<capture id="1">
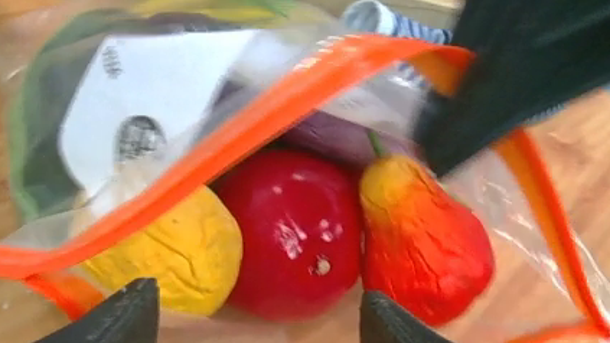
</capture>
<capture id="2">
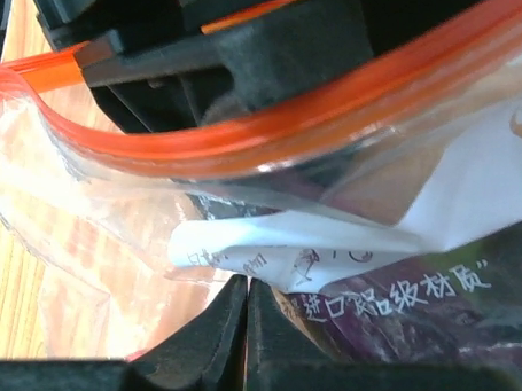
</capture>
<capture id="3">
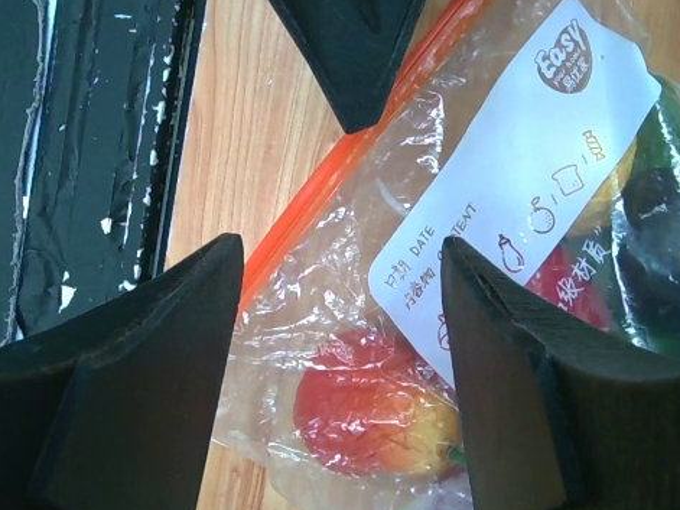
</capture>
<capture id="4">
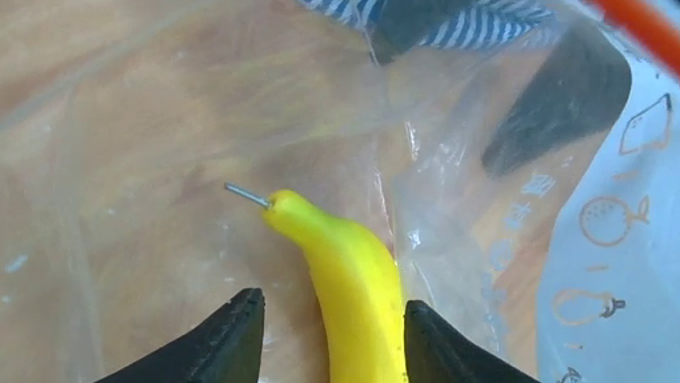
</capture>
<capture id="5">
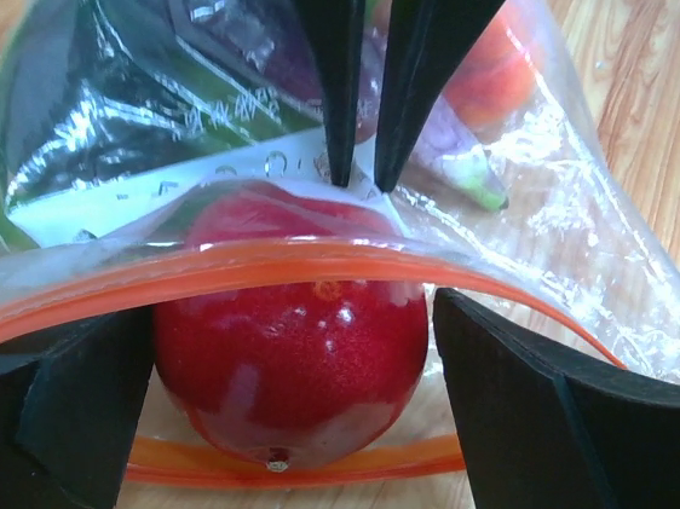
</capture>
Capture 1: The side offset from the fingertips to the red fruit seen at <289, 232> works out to 1 cm to the right.
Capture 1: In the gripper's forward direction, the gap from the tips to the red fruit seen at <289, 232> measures 6 cm.
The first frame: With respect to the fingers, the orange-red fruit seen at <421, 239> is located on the right.
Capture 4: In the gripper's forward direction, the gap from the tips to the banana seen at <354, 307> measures 3 cm.
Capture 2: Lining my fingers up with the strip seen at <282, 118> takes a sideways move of 1 cm to the right.
